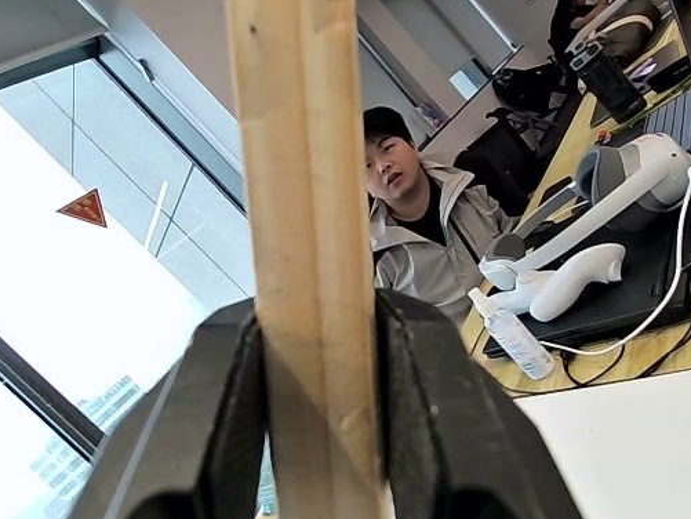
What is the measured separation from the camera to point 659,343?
0.449 meters

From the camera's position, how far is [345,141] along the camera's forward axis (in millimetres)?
75

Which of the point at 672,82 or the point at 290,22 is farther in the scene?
the point at 672,82

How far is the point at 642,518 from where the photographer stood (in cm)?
31.7

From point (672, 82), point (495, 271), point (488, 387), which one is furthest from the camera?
point (672, 82)

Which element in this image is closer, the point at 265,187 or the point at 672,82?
the point at 265,187

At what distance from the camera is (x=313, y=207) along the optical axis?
75mm

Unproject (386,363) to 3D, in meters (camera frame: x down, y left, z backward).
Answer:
(0.020, -0.008, -0.079)

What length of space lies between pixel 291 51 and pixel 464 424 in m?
0.067

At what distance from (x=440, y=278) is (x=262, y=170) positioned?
1.021 meters

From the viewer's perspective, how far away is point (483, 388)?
6.5 cm

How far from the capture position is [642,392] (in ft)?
1.337

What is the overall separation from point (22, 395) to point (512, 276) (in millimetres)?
1404

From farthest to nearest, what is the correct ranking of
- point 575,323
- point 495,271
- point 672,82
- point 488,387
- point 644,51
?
point 644,51 > point 672,82 > point 495,271 > point 575,323 > point 488,387

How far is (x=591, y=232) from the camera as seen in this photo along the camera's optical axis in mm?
561

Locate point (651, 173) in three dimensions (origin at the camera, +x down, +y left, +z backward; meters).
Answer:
(-0.105, -0.373, -0.536)

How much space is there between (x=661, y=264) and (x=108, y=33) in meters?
1.984

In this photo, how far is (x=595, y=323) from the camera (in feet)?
1.659

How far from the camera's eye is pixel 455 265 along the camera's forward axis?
105.5 cm

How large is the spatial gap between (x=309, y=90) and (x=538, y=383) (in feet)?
1.802

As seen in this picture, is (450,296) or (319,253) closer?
(319,253)

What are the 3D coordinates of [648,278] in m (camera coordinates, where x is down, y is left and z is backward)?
(0.022, -0.348, -0.499)

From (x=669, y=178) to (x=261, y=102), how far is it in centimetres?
61.5
